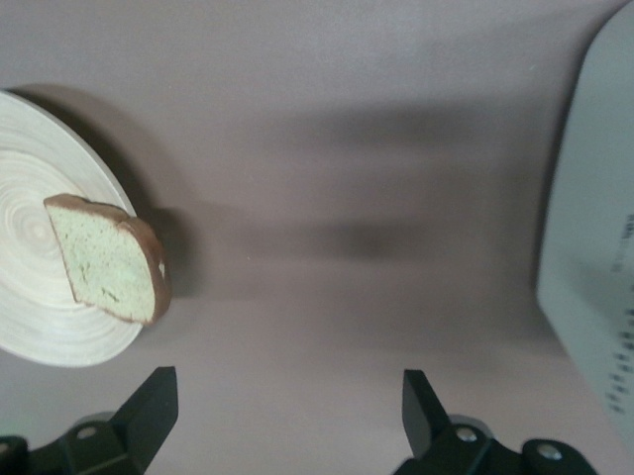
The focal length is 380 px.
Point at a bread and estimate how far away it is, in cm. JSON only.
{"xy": [113, 254], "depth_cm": 34.0}
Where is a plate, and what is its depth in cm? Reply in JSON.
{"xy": [50, 329], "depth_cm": 44.4}
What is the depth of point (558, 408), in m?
0.374
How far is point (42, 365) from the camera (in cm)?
50.9
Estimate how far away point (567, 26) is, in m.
0.255
